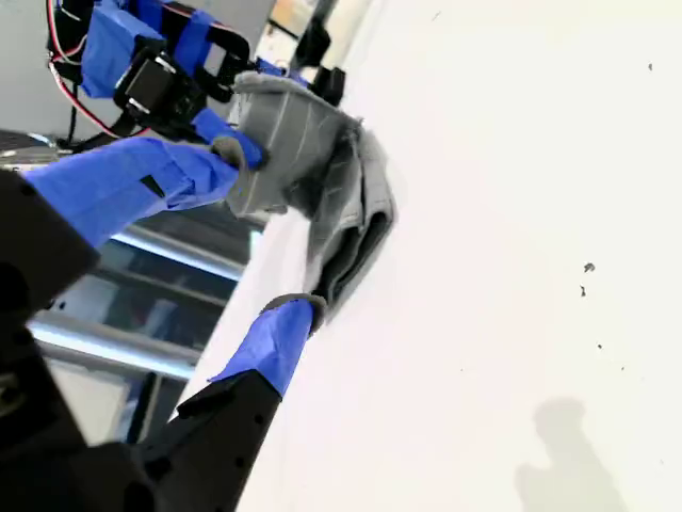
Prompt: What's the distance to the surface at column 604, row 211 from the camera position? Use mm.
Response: about 165 mm

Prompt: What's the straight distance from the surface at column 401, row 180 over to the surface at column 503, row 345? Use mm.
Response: about 175 mm

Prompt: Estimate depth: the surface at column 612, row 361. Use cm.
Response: about 14.2 cm

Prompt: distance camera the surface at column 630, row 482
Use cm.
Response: about 12.5 cm

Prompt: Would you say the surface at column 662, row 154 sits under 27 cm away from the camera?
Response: yep

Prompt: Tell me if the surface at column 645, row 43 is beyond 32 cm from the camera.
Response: nope

